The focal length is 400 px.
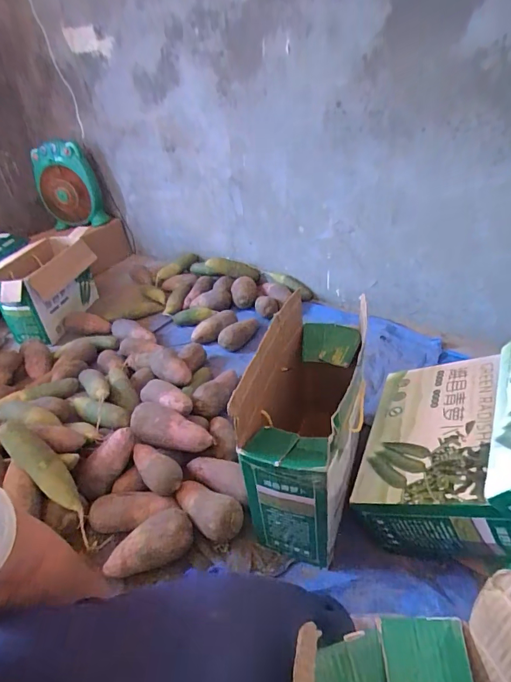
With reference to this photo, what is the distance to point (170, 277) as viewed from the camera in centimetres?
150.8

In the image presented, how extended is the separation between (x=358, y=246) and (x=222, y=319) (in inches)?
18.27

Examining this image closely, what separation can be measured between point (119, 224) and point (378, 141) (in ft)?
3.584

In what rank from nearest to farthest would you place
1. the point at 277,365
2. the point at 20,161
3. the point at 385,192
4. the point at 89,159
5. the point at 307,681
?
the point at 307,681 → the point at 277,365 → the point at 385,192 → the point at 89,159 → the point at 20,161

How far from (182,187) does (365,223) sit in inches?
26.28

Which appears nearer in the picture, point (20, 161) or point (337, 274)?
point (337, 274)

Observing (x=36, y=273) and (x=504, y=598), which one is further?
(x=36, y=273)

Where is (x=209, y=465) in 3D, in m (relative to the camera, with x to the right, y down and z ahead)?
(-0.095, 0.255, 0.816)

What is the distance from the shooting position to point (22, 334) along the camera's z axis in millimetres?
1248

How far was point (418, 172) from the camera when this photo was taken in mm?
978

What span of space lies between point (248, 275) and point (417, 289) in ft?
1.832

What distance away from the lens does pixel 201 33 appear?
0.871m

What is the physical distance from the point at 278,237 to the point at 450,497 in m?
0.965

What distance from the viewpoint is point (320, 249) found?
1.259 meters

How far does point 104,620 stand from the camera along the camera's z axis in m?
0.287

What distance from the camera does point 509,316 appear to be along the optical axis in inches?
40.32

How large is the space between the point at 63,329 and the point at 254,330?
62.7 cm

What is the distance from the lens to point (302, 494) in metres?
0.577

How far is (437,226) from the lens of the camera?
1036mm

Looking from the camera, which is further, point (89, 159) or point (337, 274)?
point (89, 159)

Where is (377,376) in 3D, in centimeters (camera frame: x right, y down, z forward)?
(32.7, 9.6, 106.5)

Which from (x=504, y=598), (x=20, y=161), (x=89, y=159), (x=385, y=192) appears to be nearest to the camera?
(x=504, y=598)

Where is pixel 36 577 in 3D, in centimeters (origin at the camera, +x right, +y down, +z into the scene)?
(-19.2, 20.8, 35.0)
